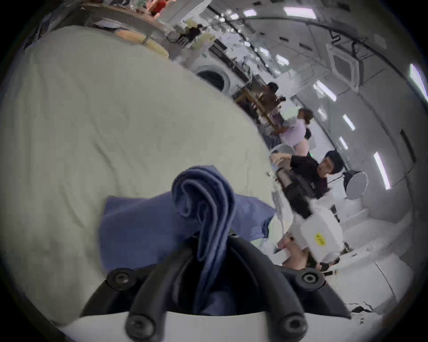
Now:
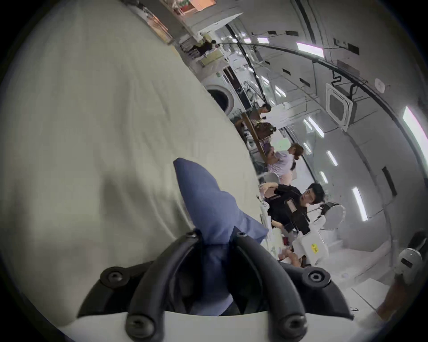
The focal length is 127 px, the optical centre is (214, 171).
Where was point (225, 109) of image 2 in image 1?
[221, 88]
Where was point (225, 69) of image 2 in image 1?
[211, 49]
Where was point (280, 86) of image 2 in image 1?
[281, 54]
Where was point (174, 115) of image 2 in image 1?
[136, 112]
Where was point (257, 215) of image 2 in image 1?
[267, 195]
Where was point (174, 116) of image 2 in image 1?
[135, 113]
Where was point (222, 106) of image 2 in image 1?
[218, 86]
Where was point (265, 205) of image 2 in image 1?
[278, 181]
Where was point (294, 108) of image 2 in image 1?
[301, 74]
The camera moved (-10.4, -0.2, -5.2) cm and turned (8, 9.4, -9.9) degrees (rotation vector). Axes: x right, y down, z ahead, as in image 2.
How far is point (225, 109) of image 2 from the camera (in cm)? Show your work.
Same point in image 1: (221, 88)
Lens distortion: too large to triangulate
Depth by eye ≈ 136.6 cm
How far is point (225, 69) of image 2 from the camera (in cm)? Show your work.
Same point in image 1: (211, 49)
Lens distortion: too large to triangulate
Depth by eye ≈ 96.0 cm
